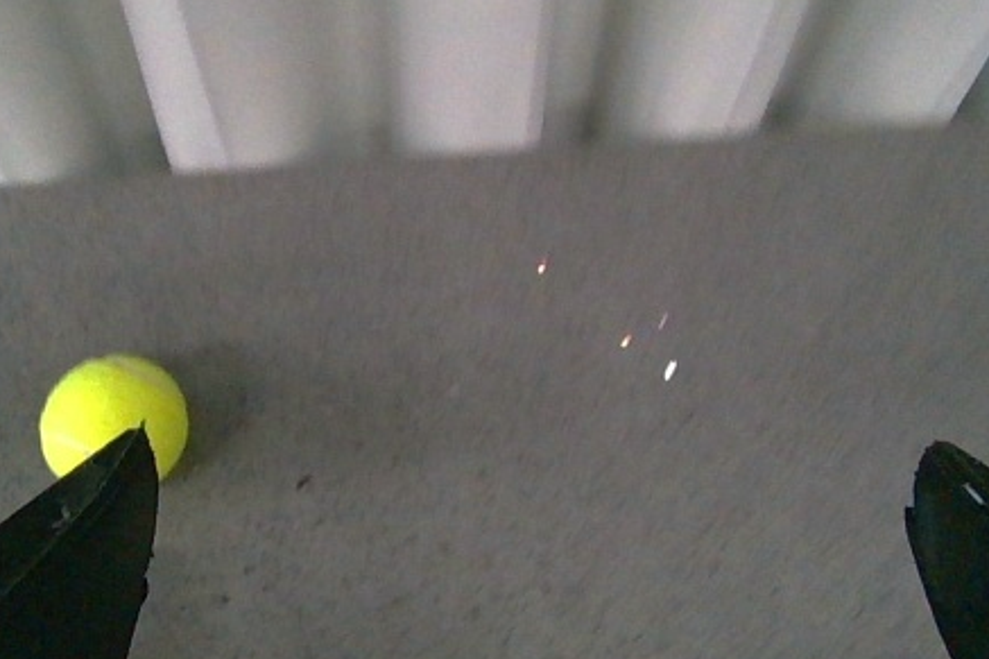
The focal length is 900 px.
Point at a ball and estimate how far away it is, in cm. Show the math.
Position in the image: (112, 395)
Edges: (42, 412), (186, 418)
Size in the image = √((186 − 42)² + (418 − 412)²) = 144 px
True size ≈ 6.9 cm
Distance from the camera = focal length × true size / size in the image = 900 × 6.9 / 144 = 43.1 cm
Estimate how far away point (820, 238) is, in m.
0.608
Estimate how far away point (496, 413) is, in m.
0.509
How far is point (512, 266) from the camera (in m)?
0.583
